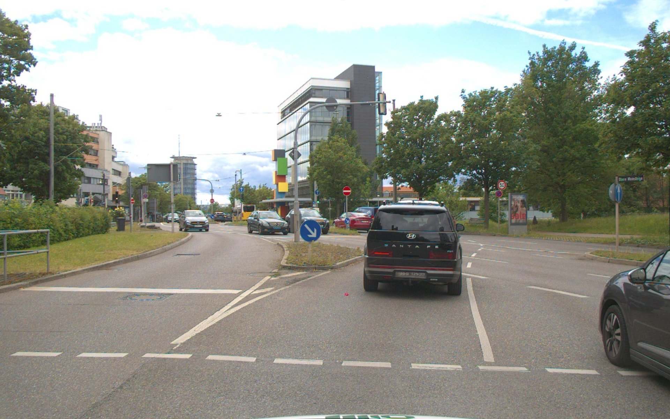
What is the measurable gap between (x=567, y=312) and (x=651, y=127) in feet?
65.6

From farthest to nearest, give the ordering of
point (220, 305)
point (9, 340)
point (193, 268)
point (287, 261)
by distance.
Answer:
point (287, 261), point (193, 268), point (220, 305), point (9, 340)

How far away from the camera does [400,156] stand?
1724 inches

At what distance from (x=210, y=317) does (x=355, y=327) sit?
223 centimetres

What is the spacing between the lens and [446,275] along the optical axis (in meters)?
9.72

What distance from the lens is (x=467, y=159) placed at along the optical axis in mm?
37993

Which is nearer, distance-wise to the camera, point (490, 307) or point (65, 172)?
point (490, 307)

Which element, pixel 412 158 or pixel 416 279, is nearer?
pixel 416 279

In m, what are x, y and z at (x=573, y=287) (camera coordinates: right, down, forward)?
(5.26, 1.76, 12.73)

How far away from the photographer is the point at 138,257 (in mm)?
17173

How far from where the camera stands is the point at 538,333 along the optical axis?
7.76 meters

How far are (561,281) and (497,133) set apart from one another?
87.4 feet

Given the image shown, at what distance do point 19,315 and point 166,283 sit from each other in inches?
161

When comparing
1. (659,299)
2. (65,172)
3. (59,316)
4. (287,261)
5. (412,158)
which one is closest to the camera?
(659,299)

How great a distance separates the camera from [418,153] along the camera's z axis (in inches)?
1685

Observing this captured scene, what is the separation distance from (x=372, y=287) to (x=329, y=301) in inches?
33.0

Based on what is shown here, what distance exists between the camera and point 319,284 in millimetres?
12620

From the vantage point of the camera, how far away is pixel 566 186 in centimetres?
4397

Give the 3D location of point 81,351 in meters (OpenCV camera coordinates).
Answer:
(-2.95, 1.58, 6.42)

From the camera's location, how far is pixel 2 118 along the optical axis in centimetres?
3381

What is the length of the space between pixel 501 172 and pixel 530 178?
8.16 metres

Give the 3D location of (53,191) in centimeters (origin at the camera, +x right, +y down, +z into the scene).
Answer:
(-2508, -119, 4918)

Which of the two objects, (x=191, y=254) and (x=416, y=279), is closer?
(x=416, y=279)
